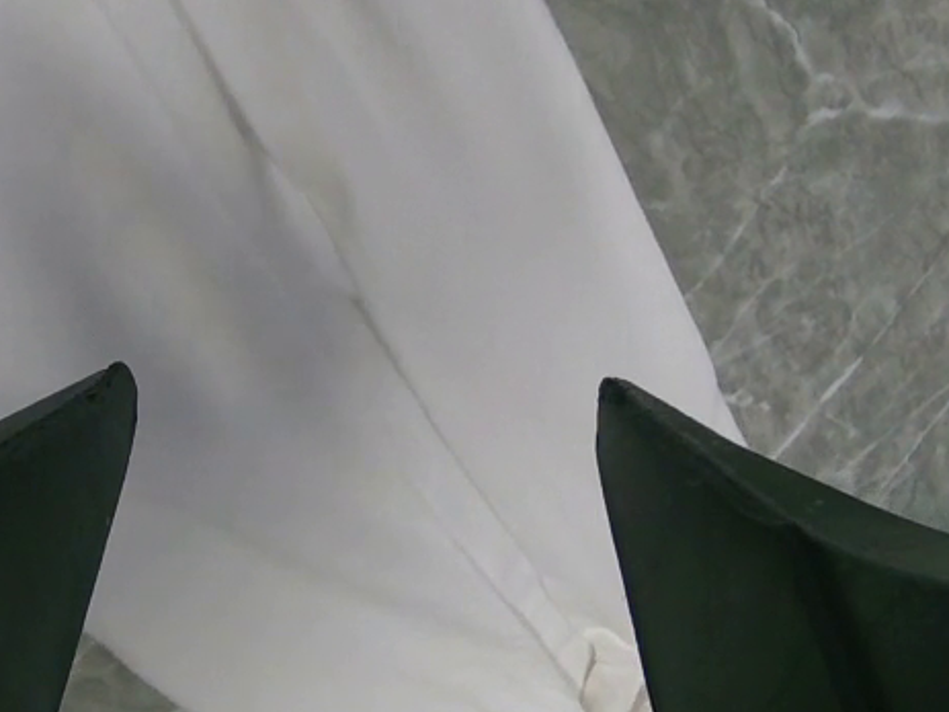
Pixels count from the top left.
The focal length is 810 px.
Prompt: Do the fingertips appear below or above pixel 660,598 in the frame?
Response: Above.

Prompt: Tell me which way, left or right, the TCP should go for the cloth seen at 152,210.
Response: Left.

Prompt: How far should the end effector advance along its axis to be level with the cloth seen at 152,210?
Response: 81 millimetres.

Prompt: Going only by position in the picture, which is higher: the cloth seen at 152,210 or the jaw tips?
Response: The cloth seen at 152,210.

